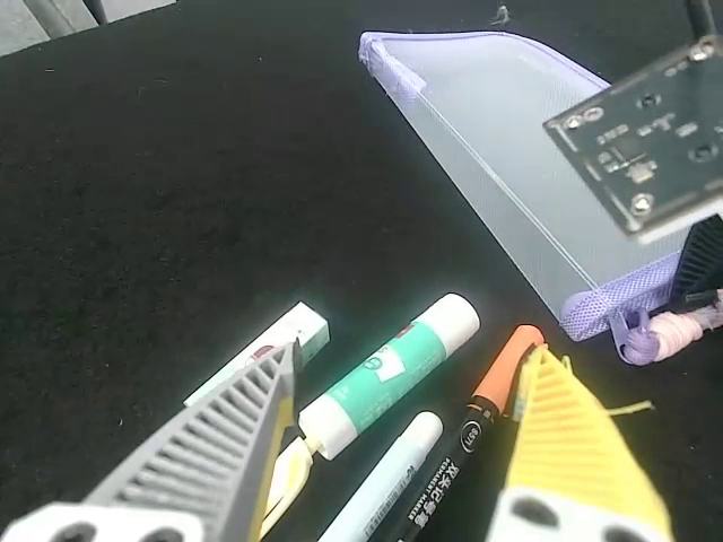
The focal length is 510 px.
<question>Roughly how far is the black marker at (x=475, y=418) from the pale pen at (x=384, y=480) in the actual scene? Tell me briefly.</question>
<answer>About 41 millimeters apart.</answer>
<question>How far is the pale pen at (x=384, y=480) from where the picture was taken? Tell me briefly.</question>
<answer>178 millimeters or so.</answer>
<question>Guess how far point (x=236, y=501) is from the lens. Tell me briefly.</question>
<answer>80 millimeters or so.</answer>
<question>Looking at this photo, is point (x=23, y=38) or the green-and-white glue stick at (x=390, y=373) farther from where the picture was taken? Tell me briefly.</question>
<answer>Point (x=23, y=38) sits farther back.</answer>
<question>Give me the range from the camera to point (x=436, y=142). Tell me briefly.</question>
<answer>Looks like 299 millimeters.</answer>
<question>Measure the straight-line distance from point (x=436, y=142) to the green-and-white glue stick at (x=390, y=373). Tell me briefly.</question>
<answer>156 millimeters or so.</answer>
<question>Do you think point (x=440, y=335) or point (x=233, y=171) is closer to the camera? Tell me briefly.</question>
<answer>Point (x=440, y=335) sits closer.</answer>
